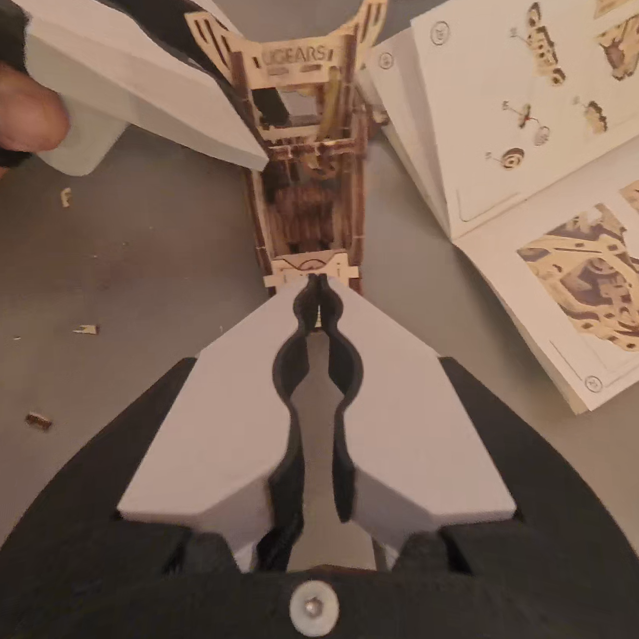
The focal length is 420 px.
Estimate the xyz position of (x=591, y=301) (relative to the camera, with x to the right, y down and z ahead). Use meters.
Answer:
(0.111, -0.007, 0.170)

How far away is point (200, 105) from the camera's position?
0.119 metres

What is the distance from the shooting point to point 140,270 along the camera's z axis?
0.186 m

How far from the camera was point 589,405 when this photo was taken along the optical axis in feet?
0.515

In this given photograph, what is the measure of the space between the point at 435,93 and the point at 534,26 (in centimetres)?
4.0

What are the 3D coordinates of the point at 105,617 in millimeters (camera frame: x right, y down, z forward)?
(-25, 34, 48)

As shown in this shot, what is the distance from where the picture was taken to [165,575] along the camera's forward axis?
0.057m

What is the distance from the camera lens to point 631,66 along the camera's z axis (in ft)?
0.551

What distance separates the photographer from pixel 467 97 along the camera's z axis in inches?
5.80

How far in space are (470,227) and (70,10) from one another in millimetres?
152

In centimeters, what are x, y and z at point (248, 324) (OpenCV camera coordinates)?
(-1.8, 0.1, 10.5)

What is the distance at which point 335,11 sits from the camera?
0.197 metres

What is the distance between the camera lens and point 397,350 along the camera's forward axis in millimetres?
97

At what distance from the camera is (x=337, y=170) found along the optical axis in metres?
0.149
